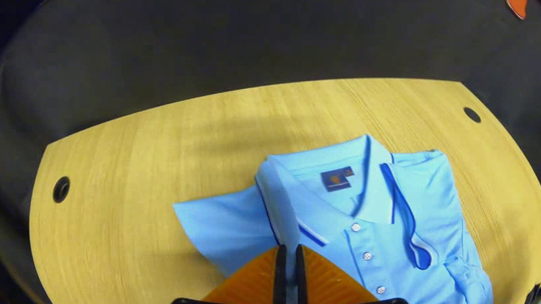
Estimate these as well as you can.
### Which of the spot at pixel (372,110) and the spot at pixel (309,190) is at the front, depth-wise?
Between the spot at pixel (309,190) and the spot at pixel (372,110), the nearer to the camera turns out to be the spot at pixel (309,190).

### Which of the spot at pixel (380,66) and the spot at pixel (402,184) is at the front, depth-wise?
Between the spot at pixel (402,184) and the spot at pixel (380,66), the nearer to the camera turns out to be the spot at pixel (402,184).

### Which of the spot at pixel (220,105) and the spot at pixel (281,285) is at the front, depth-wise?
Between the spot at pixel (281,285) and the spot at pixel (220,105), the nearer to the camera turns out to be the spot at pixel (281,285).

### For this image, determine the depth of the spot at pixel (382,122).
The depth at the spot at pixel (382,122) is 29.9 centimetres.

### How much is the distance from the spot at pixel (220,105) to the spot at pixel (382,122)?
Going straight from the spot at pixel (220,105) to the spot at pixel (382,122) covers 26.1 centimetres.

